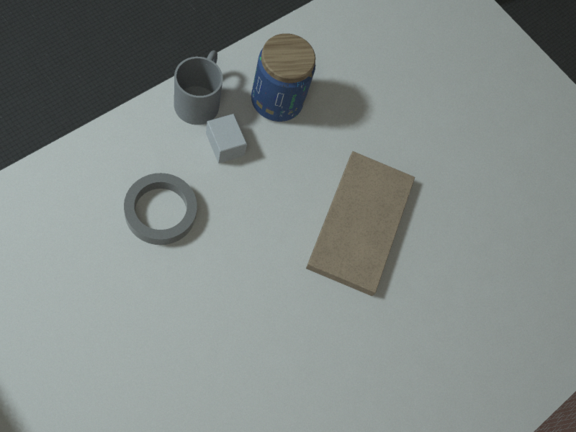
Input: How far back from the lens is the block at (226, 138)?
Output: 106.6 centimetres
Input: Estimate how far from the lens point (258, 108) is.
Output: 112.2 centimetres
Input: What is the depth value of the mug at (198, 83)?
Output: 113.0 centimetres
Input: Point (33, 101) is less than 400 centimetres from camera, true? Return a boolean.
Output: True
Input: Give me the depth of the box at (361, 224).
Output: 107.0 centimetres
Input: Compare the depth of point (151, 83) and point (284, 50); which is closer to the camera?
Output: Point (284, 50)
Input: distance camera point (189, 222)
Output: 102.4 centimetres
